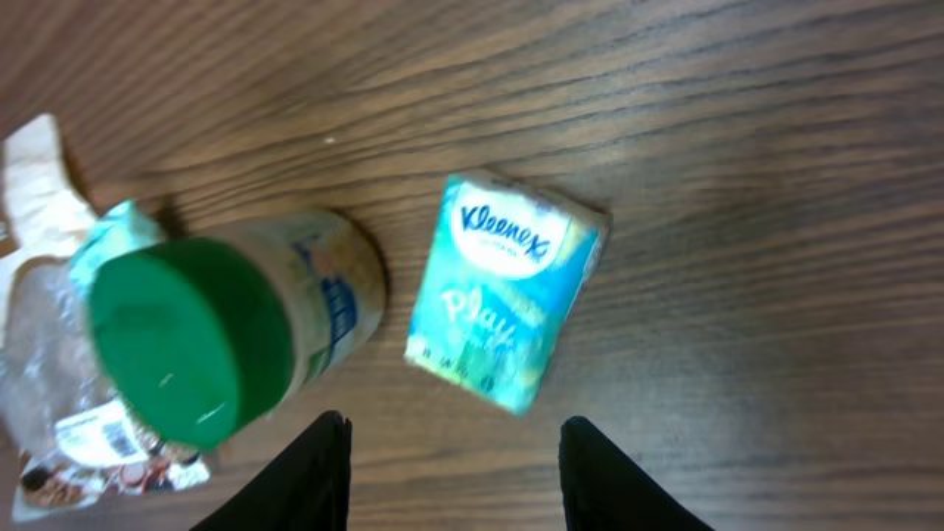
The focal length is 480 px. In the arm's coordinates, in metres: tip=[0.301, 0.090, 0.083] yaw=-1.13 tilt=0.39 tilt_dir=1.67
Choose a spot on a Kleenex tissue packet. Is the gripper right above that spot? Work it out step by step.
Kleenex tissue packet: pixel (519, 238)
Spot straight below the gripper: (541, 317)
Error right in the image ≈ -0.008 m
Error up in the image ≈ 0.025 m
Image right, in the arm's axes = (cos(yaw), sin(yaw)) = (cos(-1.13), sin(-1.13)) = (0.427, -0.904)
Image up, in the arm's axes = (-sin(yaw), cos(yaw)) = (0.904, 0.427)
Move = error right × image right + error up × image up = -0.008 × (0.427, -0.904) + 0.025 × (0.904, 0.427) = (0.019, 0.018) m
Goal = tip + move = (0.301, 0.090) + (0.019, 0.018) = (0.320, 0.108) m
Length of the move = √(0.019² + 0.018²) = 0.026 m
Lined up (within 0.02 m)? 0.026 ≥ 0.02, so no
